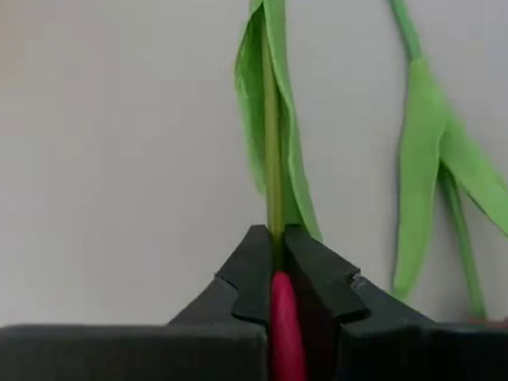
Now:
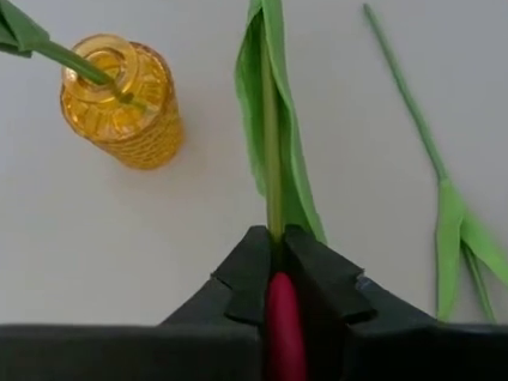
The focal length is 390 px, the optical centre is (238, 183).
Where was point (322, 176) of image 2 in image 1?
[215, 59]
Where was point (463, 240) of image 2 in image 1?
[443, 163]
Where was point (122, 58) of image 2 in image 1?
out of view
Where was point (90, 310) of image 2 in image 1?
out of view
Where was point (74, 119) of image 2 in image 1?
out of view
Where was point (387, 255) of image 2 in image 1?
[320, 191]
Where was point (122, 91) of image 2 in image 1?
out of view
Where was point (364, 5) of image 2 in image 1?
out of view
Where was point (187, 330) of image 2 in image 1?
on the gripper
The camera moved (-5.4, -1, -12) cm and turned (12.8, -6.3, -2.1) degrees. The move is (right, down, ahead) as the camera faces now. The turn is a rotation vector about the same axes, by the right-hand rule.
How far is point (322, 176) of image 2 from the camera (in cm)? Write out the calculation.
In image 1: (215, 59)
Lens distortion: small
Corrected for the turn = (215, 59) rotated by (-12.8, 6.3, 2.1) degrees = (261, 150)
Parallax in x = 261 - 322 = -61 px
Pixels from centre = 261 - 238 = 23 px
Depth = (focal length * move right - pixels from centre * move ahead) / parallax = (390 * (-5.4) - 23 * (-12)) / (-61) = (-2106 - (-276)) / (-61) = -1830 / (-61) = 30.0 cm
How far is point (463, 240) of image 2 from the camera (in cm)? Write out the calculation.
In image 1: (443, 163)
Lens distortion: small
Corrected for the turn = (443, 163) rotated by (-12.8, 6.3, 2.1) degrees = (504, 262)
Parallax in x = 504 - 463 = 41 px
Pixels from centre = 504 - 238 = 266 px
Depth = (focal length * move right - pixels from centre * move ahead) / parallax = (390 * (-5.4) - 266 * (-12)) / 41 = (-2106 - (-3192)) / 41 = 1086 / 41 = 26.5 cm
